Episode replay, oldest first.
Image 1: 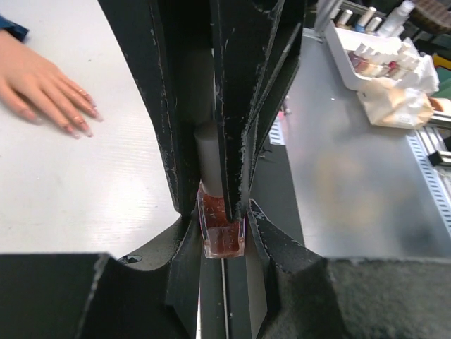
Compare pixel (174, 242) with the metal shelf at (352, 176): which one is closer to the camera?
pixel (174, 242)
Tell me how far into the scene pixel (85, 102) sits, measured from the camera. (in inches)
16.1 inches
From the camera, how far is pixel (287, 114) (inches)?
21.6 inches
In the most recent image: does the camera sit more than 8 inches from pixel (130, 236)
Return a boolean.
true
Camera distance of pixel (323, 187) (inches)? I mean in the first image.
19.3 inches
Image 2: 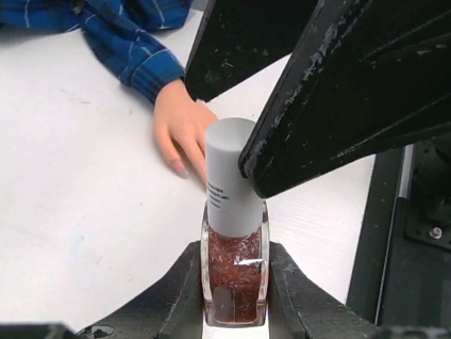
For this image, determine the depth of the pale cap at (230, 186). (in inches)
4.4 inches
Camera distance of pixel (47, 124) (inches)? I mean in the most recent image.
23.0 inches
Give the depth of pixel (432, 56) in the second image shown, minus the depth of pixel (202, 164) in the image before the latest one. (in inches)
-0.9 inches
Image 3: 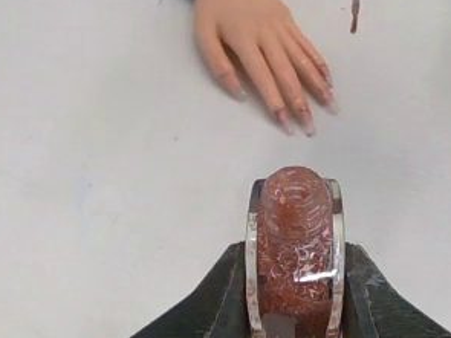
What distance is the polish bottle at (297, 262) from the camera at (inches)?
4.9 inches
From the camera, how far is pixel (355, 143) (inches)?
19.4 inches
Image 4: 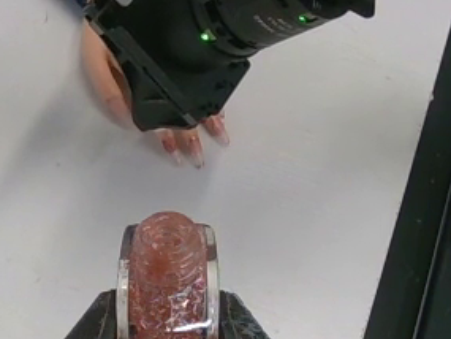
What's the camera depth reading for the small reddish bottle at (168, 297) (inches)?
4.9 inches
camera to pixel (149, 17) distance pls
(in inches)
14.1 inches
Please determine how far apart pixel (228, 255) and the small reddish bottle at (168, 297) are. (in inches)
13.2 inches
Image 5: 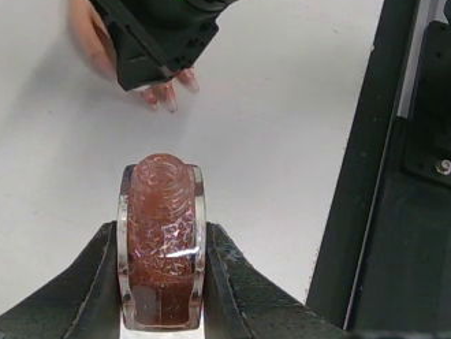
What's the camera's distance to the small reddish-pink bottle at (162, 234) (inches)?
4.8 inches
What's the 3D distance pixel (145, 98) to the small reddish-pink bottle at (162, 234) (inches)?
14.8 inches
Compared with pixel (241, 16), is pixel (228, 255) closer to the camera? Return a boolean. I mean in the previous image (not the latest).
false
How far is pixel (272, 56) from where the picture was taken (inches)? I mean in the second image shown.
5.7 inches
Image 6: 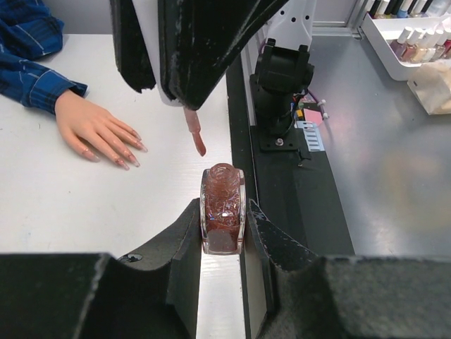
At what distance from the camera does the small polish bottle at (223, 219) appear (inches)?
4.8 inches
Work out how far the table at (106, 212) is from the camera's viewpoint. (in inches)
16.3 inches
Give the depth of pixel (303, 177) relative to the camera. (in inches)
17.9 inches
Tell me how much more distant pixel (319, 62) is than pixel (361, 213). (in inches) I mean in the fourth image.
3.4 inches
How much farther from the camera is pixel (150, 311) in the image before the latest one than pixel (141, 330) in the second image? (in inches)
2.3 inches
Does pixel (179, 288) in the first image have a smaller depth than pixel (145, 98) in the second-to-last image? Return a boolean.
true
